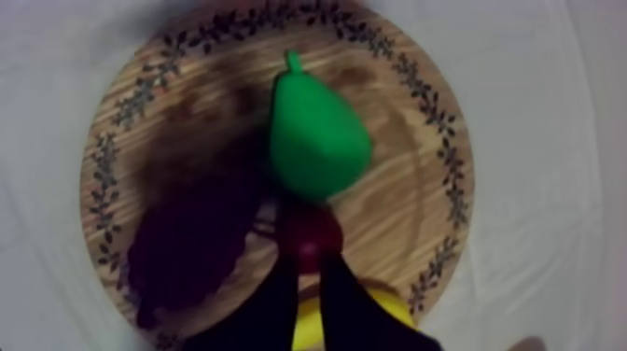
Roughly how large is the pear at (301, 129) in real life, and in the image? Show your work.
True span ≈ 7.1 cm
Edge pixels: (272, 102), (355, 181)
Span in pixels = √((355 − 272)² + (181 − 102)²) = 115 px
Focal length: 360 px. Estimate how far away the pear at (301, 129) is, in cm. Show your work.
Depth = focal length × true span / span in pixels = 360 × 7.1 / 115 = 22.2 cm
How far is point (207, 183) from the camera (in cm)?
23.8
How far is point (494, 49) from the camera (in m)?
0.286
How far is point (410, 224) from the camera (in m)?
0.284
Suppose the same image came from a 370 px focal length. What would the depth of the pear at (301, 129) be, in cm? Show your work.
Depth = focal length × true span / span in pixels = 370 × 7.1 / 115 = 22.8 cm
